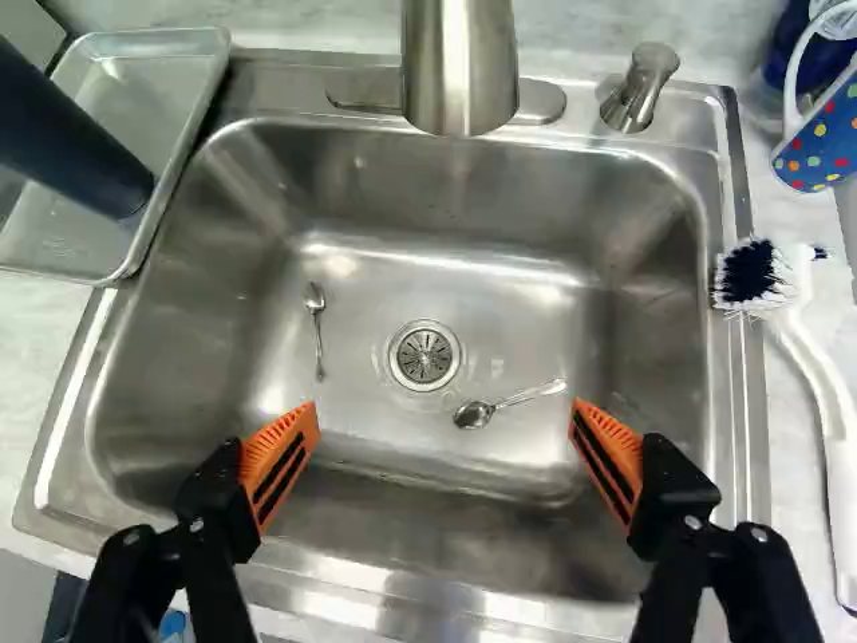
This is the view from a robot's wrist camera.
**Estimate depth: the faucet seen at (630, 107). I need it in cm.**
Approx. 30.9 cm

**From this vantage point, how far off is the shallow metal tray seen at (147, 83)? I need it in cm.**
Approx. 37.9 cm

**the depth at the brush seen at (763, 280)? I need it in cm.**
Approx. 23.8 cm

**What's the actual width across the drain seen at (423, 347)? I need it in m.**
Approx. 0.107 m

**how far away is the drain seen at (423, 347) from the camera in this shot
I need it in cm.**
Approx. 48.7 cm

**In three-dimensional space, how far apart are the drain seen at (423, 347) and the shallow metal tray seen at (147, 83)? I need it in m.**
Approx. 0.479 m

